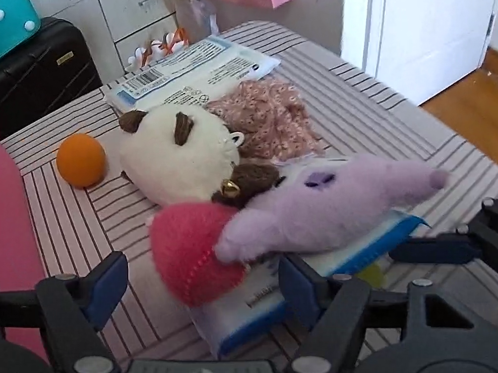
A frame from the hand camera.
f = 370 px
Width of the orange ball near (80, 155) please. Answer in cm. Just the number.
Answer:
3.9
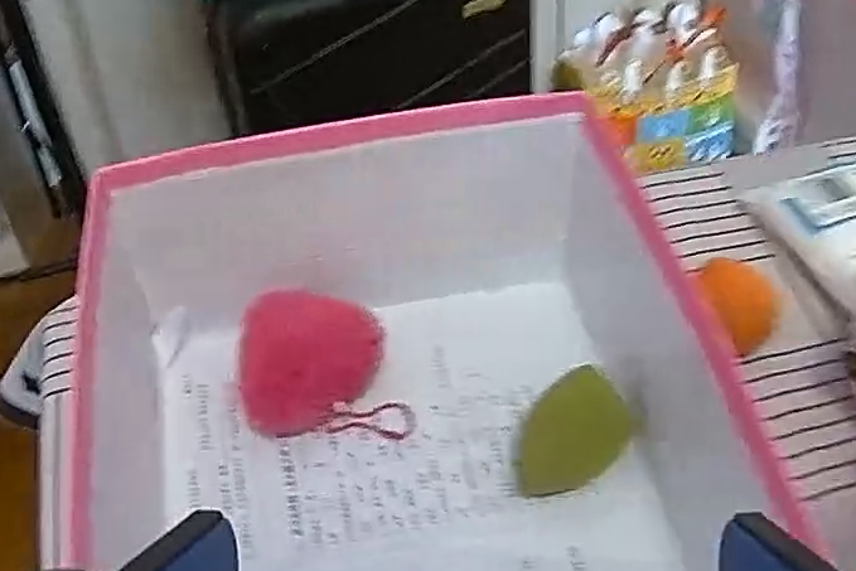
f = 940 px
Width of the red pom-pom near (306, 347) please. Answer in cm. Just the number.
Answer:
5.9
